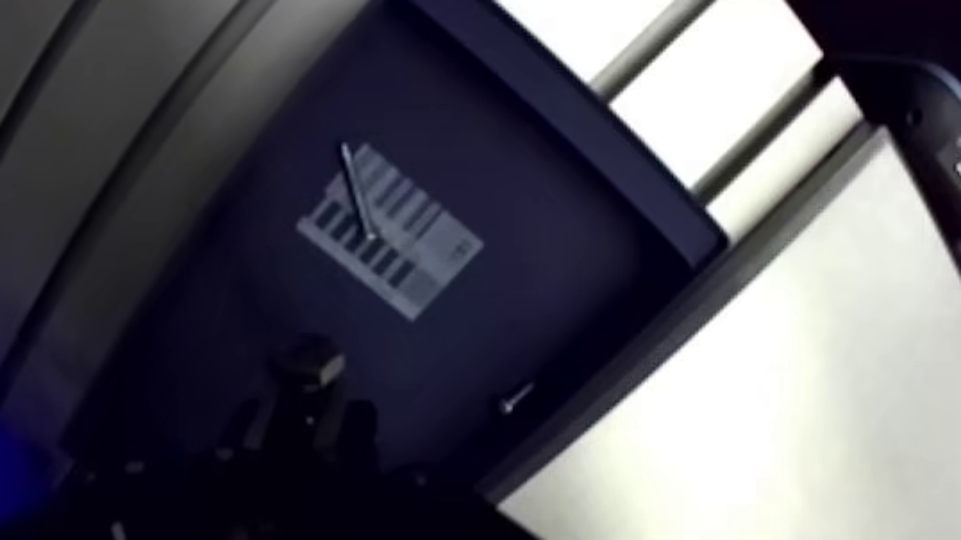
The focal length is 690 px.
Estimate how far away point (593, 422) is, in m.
0.242
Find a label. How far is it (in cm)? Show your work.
Pixel: (406, 263)
Opposite edges: (329, 184), (449, 284)
Apparent span = sqrt((449 - 329)**2 + (284 - 184)**2) = 156 px
Physical span ~ 5.0 cm
Distance = focal length * physical span / apparent span = 690 * 5.0 / 156 = 22.1 cm
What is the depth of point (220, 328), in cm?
23.1
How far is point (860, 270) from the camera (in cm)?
21.7
